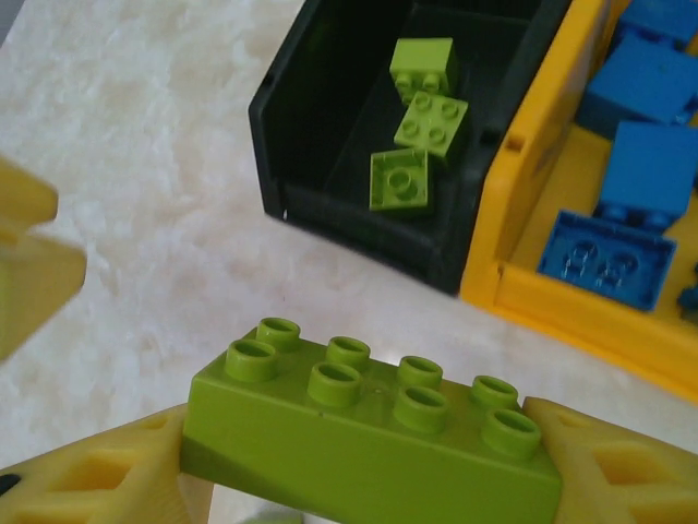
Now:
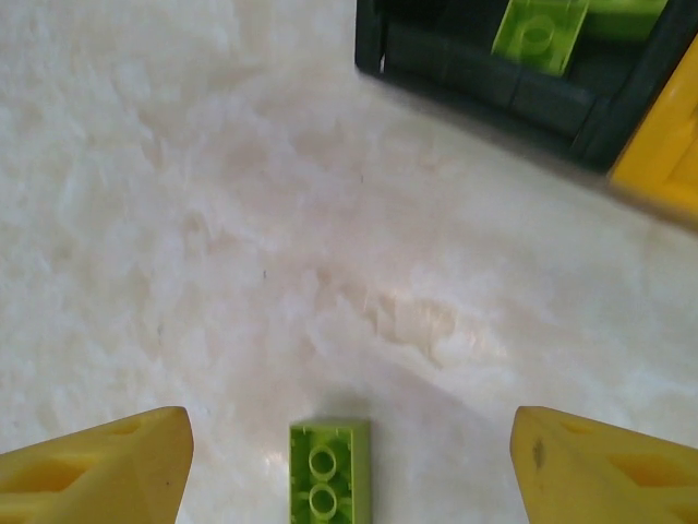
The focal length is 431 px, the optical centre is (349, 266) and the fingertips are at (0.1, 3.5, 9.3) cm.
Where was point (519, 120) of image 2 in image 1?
[390, 257]
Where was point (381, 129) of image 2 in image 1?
[296, 255]
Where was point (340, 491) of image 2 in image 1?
out of view
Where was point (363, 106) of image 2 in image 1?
[281, 235]
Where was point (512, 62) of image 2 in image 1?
[374, 213]
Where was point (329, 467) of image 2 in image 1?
out of view
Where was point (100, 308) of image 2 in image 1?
[66, 427]
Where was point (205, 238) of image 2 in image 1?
[157, 356]
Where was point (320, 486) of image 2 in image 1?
out of view
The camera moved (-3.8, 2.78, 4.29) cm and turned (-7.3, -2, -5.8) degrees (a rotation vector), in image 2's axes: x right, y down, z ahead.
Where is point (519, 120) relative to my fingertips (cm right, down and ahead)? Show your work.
In image 1: (390, 257)
Lens distortion: small
Corrected for the turn = (390, 257) rotated by (7.3, 2, 5.8) degrees = (409, 207)
Parallax in x = 409 − 519 = -110 px
Pixels from centre = 409 − 349 = 60 px
Depth = (focal length × move right − pixels from centre × move ahead) / parallax = (431 × (-3.8) − 60 × 4.29) / (-110) = (-1637.8 − 257.4) / (-110) = -1895.2 / (-110) = 17.2 cm
Right of the camera = (x − centre x) × depth / focal length = (519 − 349) × 17.2 / 431 = 6.8 cm
Down from the camera = (y − centre y) × depth / focal length = (120 − 266) × 17.2 / 431 = -5.8 cm
From the fingertips = (right, down, depth) − fingertips = (6.8, -5.8, 17.2) − (0.1, 3.5, 9.3) = (6.7, -9.3, 7.9) cm
Between the fingers? no
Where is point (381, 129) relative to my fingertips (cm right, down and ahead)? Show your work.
In image 1: (296, 255)
Lens distortion: small
Corrected for the turn = (296, 255) rotated by (7.3, 2, 5.8) degrees = (315, 195)
Parallax in x = 315 − 381 = -66 px
Pixels from centre = 315 − 349 = -34 px
Depth = (focal length × move right − pixels from centre × move ahead) / parallax = (431 × (-3.8) − (-34) × 4.29) / (-66) = (-1637.8 − (-145.86)) / (-66) = -1491.94 / (-66) = 22.6 cm
Right of the camera = (x − centre x) × depth / focal length = (381 − 349) × 22.6 / 431 = 1.7 cm
Down from the camera = (y − centre y) × depth / focal length = (129 − 266) × 22.6 / 431 = -7.2 cm
From the fingertips = (right, down, depth) − fingertips = (1.7, -7.2, 22.6) − (0.1, 3.5, 9.3) = (1.6, -10.7, 13.3) cm
Between the fingers? no
